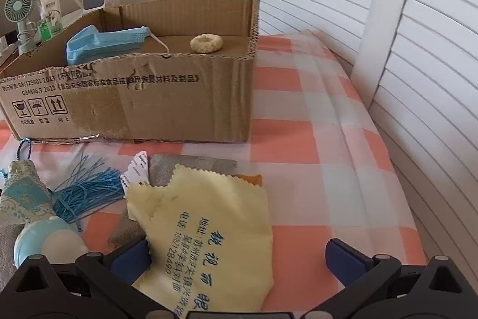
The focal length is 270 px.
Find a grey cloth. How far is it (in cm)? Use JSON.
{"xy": [161, 164], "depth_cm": 18.7}
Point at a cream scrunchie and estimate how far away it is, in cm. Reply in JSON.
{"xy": [205, 43], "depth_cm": 31.0}
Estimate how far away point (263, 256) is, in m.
0.145
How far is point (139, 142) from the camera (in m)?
0.223
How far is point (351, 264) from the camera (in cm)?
10.4
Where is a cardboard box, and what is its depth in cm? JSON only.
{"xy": [153, 94], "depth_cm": 18.3}
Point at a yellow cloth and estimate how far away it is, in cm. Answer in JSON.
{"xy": [205, 225], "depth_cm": 14.6}
